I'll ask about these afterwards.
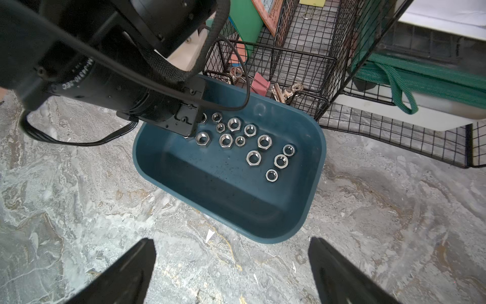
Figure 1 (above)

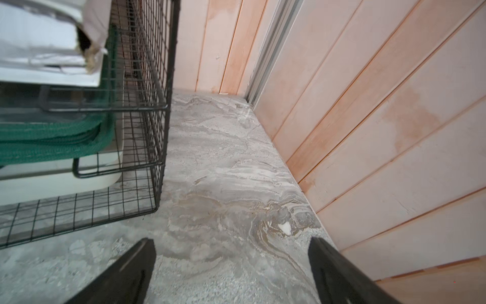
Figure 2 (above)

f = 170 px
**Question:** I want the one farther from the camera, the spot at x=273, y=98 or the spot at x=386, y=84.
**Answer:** As for the spot at x=273, y=98 and the spot at x=386, y=84, the farther away is the spot at x=273, y=98.

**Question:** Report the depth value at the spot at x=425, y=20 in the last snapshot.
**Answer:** The picture puts the spot at x=425, y=20 in the last snapshot at a depth of 215 millimeters.

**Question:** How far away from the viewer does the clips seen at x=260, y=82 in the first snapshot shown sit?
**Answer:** The clips seen at x=260, y=82 in the first snapshot shown has a depth from the camera of 301 millimeters.

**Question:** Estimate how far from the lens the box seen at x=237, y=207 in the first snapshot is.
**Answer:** The box seen at x=237, y=207 in the first snapshot lies at roughly 261 millimeters from the camera.

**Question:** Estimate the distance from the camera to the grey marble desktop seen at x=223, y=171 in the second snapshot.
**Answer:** The range from the camera to the grey marble desktop seen at x=223, y=171 in the second snapshot is 305 millimeters.

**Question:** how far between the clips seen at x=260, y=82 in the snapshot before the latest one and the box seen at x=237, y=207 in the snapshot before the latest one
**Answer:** The clips seen at x=260, y=82 in the snapshot before the latest one and the box seen at x=237, y=207 in the snapshot before the latest one are 202 millimeters apart.

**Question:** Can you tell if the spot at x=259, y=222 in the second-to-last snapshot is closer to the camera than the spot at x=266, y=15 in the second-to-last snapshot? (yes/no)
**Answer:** yes

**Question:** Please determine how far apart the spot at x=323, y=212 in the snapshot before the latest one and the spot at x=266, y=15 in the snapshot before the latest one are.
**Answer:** A string stretched from the spot at x=323, y=212 in the snapshot before the latest one to the spot at x=266, y=15 in the snapshot before the latest one would measure 324 millimeters.

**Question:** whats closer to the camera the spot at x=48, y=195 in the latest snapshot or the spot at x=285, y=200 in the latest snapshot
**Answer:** Depth-wise, of the spot at x=48, y=195 in the latest snapshot and the spot at x=285, y=200 in the latest snapshot, the nearer is the spot at x=48, y=195 in the latest snapshot.

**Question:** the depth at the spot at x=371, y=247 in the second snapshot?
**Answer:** The estimated depth of the spot at x=371, y=247 in the second snapshot from the camera is 272 millimeters.

